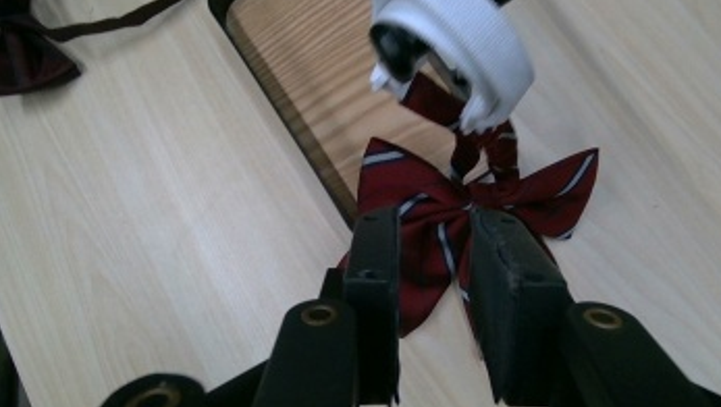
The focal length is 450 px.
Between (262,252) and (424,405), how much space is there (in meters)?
0.134

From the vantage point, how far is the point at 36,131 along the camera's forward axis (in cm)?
32.7

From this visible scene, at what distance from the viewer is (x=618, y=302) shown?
0.251m

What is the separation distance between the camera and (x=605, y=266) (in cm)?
25.6

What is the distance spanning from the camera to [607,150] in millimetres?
267

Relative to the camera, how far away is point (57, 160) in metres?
0.321

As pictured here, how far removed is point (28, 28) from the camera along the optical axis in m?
0.318

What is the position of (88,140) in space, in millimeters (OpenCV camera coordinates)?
(-185, -43, 320)

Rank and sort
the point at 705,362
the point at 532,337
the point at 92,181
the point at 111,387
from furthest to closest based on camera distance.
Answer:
1. the point at 92,181
2. the point at 111,387
3. the point at 705,362
4. the point at 532,337

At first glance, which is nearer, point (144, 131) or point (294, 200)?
point (294, 200)

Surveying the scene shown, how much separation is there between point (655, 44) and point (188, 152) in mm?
310

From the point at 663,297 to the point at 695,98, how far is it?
4.91 inches

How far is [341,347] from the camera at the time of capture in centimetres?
6.3

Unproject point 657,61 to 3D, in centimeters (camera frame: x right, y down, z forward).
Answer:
(18.7, -9.0, 27.2)

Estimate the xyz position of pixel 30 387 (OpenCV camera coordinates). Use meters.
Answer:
(-0.206, 0.115, 0.293)

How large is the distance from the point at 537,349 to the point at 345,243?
8.28 inches

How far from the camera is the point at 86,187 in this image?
12.35 inches

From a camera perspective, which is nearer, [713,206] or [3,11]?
[713,206]

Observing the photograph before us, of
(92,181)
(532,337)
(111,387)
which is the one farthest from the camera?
(92,181)

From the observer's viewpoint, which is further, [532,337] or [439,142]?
[439,142]

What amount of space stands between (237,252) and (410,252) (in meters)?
0.114

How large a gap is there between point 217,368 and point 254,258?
7.0 cm

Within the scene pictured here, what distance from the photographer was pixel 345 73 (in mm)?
291
